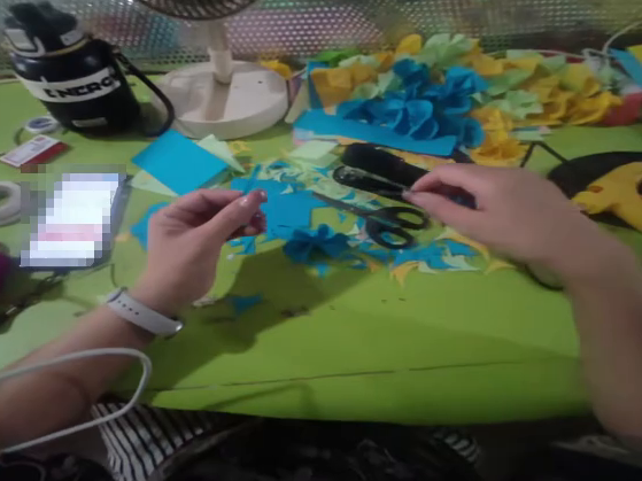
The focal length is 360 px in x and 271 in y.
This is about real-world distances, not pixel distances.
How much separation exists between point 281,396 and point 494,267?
245 mm

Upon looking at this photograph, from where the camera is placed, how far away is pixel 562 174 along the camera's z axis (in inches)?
17.49

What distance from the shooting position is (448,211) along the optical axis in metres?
0.263

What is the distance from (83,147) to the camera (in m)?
0.441

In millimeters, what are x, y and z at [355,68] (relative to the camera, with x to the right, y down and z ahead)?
(48, -322, 503)

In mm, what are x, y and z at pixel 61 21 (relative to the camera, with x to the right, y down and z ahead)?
(-271, -303, 337)

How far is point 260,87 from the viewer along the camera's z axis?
476mm

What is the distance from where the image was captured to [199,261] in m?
0.247

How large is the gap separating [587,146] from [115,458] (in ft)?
2.535

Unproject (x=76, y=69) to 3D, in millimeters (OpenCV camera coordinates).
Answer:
(-279, -258, 372)

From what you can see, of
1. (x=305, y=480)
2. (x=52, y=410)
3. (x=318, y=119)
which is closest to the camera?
(x=52, y=410)

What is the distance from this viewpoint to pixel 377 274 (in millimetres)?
348

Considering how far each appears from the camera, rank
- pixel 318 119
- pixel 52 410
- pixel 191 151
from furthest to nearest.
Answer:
pixel 318 119 → pixel 191 151 → pixel 52 410

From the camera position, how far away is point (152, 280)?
24.1cm

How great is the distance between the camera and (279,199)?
0.400m

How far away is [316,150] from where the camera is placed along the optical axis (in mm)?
448

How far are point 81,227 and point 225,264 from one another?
0.554 ft

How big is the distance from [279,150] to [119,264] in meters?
0.262

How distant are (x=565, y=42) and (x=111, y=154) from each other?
0.700m

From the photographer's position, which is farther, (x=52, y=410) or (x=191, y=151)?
(x=191, y=151)

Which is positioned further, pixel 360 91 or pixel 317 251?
pixel 360 91

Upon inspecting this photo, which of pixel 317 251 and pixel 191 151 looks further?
pixel 191 151

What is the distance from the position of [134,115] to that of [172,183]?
167 mm
